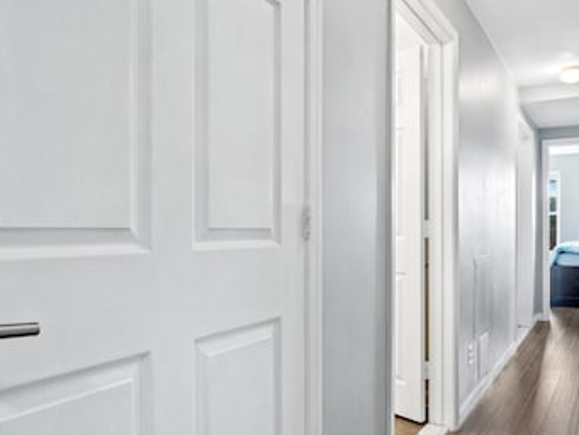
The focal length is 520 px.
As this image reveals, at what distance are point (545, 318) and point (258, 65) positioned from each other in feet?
18.4

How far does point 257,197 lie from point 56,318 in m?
0.54

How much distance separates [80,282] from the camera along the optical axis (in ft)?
2.87

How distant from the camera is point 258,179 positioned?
126 cm

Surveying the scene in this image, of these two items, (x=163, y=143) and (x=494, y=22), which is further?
(x=494, y=22)

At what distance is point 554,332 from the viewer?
16.6 feet

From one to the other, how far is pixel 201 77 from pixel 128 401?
0.63 metres

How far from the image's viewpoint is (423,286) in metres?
2.74

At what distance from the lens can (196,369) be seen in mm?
1087

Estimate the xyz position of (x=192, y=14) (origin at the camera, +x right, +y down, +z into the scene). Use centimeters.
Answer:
(-18, -40, 108)

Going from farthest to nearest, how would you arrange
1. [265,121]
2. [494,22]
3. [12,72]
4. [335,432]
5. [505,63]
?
1. [505,63]
2. [494,22]
3. [335,432]
4. [265,121]
5. [12,72]

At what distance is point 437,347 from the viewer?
2688 millimetres

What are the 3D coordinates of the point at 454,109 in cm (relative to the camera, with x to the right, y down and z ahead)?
(88, -57, 265)

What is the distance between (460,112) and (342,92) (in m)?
1.43

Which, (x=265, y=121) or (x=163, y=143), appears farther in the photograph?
(x=265, y=121)

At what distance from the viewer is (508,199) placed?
4.04 m

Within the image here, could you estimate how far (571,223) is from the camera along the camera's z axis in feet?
29.9

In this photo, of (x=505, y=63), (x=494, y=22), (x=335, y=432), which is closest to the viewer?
(x=335, y=432)

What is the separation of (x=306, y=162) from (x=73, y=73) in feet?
2.21

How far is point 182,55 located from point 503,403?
9.55ft

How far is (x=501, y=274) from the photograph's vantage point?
3.83m

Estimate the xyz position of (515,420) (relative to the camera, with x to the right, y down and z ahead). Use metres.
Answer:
(1.28, 1.15, 2.76)
